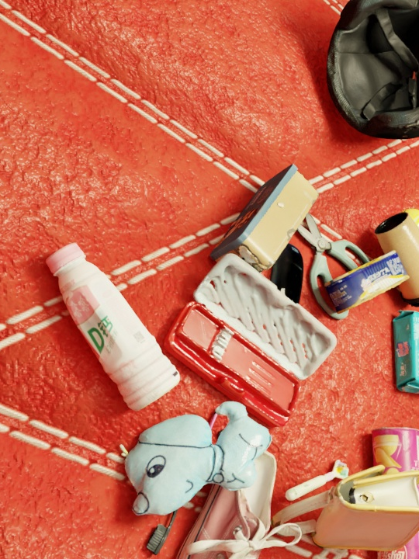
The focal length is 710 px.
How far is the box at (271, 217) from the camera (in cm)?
97.6
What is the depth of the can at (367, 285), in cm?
104.8
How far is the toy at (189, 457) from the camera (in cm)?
80.4
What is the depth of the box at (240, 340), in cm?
91.8
